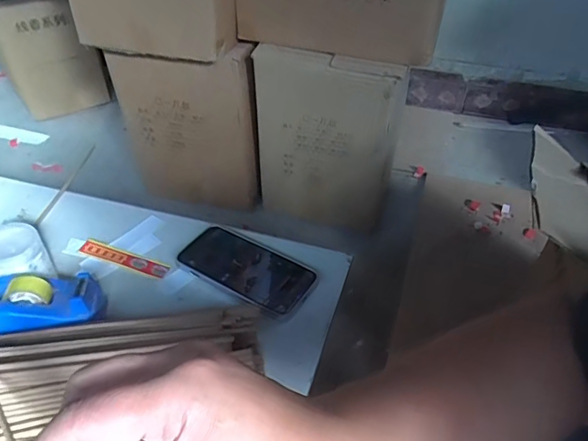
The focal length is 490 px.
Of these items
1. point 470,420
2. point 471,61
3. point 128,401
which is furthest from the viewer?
point 471,61

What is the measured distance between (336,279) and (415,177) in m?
0.920

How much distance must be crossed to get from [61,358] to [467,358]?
0.331 metres

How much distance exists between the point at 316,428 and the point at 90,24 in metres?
1.067

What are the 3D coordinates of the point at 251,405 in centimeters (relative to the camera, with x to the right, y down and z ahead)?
(-1.7, 7.7, 20.5)

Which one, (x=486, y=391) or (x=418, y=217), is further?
(x=418, y=217)

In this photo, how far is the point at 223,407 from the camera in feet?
0.651

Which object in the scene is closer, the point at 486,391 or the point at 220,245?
the point at 486,391

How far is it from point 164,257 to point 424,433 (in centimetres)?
41.4

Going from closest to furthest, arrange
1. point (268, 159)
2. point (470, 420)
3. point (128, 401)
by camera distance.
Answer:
point (128, 401)
point (470, 420)
point (268, 159)

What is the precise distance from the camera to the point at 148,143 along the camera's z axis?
124.3 centimetres

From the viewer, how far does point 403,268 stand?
1.187 metres

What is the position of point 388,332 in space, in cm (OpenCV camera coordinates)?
(20.3, 24.0, 104.4)

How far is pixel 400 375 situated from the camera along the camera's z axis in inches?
11.21

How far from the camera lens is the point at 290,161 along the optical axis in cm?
117.3

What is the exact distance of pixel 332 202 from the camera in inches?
48.07

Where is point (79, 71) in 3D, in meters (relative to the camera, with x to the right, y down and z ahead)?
(-0.680, -0.474, 1.609)

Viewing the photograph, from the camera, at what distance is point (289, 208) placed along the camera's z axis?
4.116 feet

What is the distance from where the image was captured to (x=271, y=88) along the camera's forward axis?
105.5 centimetres

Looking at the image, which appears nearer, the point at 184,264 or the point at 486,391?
the point at 486,391

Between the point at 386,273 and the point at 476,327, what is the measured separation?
846 mm

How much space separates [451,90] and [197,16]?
3.121 feet

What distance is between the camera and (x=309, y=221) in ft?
4.116
